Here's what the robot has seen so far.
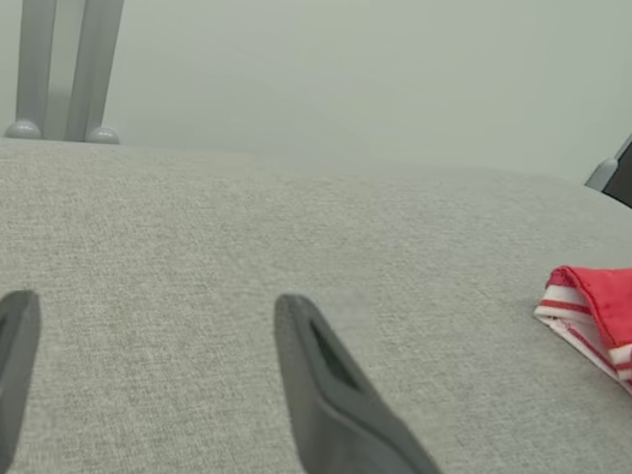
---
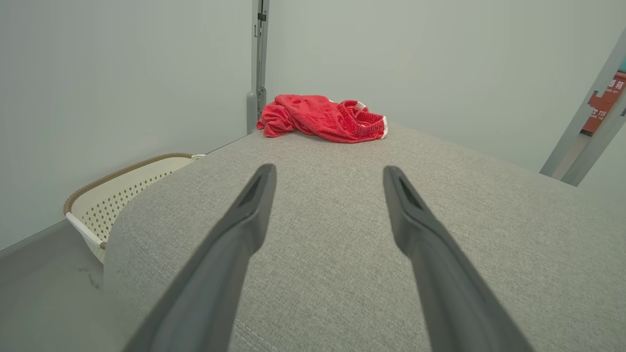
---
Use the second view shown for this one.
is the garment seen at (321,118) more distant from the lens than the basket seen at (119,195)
no
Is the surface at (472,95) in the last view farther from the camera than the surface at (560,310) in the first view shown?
yes
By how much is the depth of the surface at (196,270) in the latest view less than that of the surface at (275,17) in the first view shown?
60.6 centimetres
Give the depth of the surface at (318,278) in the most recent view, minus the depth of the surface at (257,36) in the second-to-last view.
-42.9 centimetres
